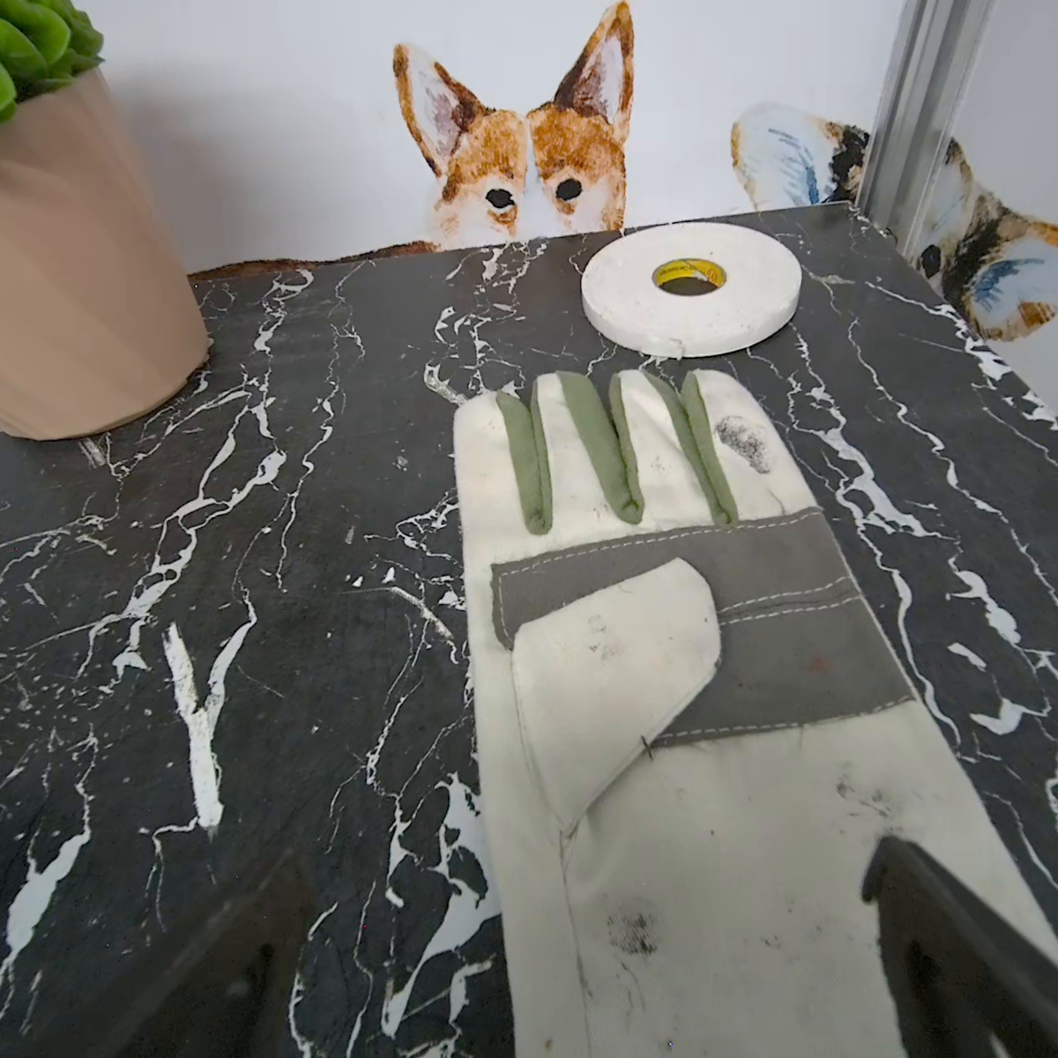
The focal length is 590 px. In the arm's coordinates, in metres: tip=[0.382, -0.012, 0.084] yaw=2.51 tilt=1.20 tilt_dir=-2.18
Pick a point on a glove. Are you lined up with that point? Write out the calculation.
Glove: at (648, 641)
Where the gripper would land, going straight down: (610, 957)
Gap right in the picture ~ 0.014 m
Gap up in the picture ~ 0.079 m
Picture right, in the arm's axes = (cos(yaw), sin(yaw)) = (cos(2.51), sin(2.51)) = (-0.807, 0.590)
Picture up, in the arm's axes = (-sin(yaw), cos(yaw)) = (-0.590, -0.807)
Move = gap right * picture right + gap up * picture up = 0.014 * (-0.807, 0.590) + 0.079 * (-0.590, -0.807) = (-0.058, -0.055) m
Target = tip + move = (0.382, -0.012) + (-0.058, -0.055) = (0.324, -0.067) m
Length of the move = sqrt((-0.058)**2 + (-0.055)**2) = 0.080 m
Lined up (within 0.02 m)? 0.080 >= 0.02, so no
